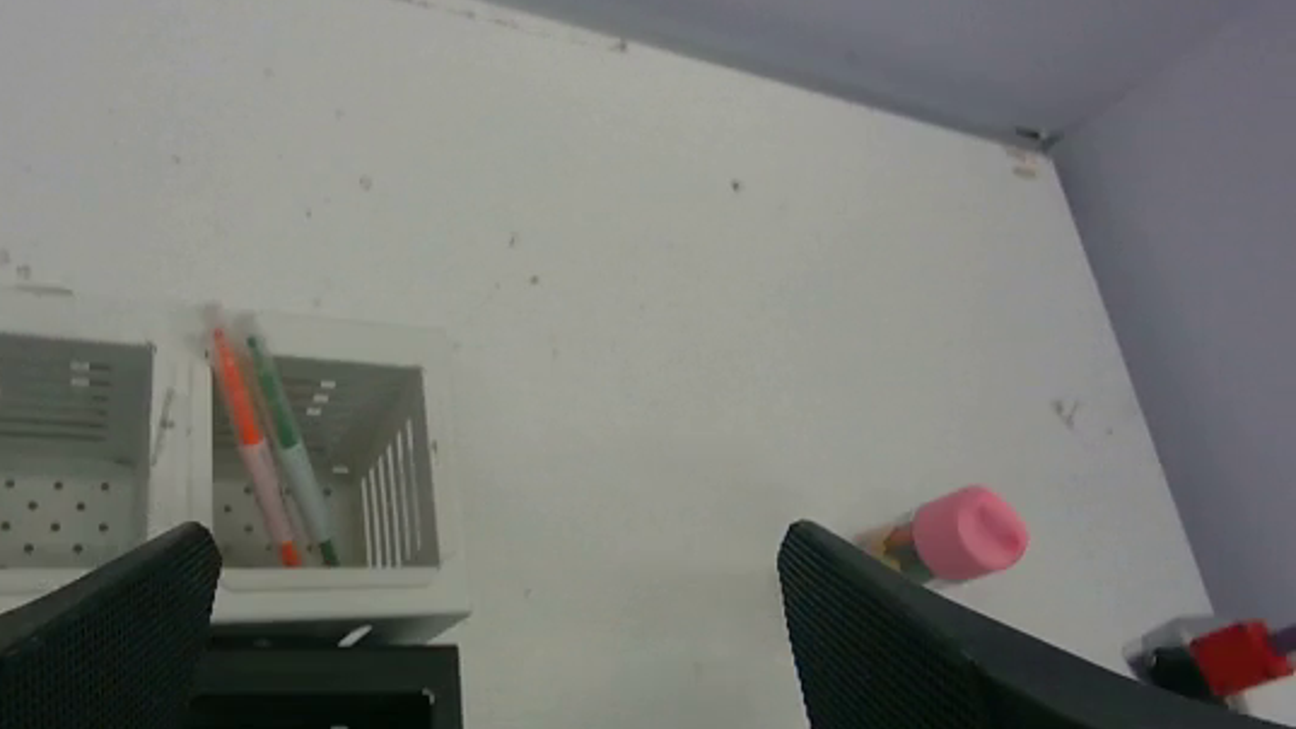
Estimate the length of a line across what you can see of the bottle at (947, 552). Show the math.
Physical size ≈ 4.1 cm
Edge pixels: (926, 502), (960, 582)
Size in the image = √((960 − 926)² + (582 − 502)²) = 87 px
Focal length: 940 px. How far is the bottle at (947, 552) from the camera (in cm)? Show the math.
Distance from the camera = focal length × physical size ÷ size in the image = 940 × 4.1 ÷ 87 = 44.3 cm
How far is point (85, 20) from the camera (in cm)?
48.8
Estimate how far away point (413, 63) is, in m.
0.57
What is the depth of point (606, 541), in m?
0.50
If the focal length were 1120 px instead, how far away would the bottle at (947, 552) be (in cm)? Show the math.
Distance from the camera = focal length × physical size ÷ size in the image = 1120 × 4.1 ÷ 87 = 52.8 cm
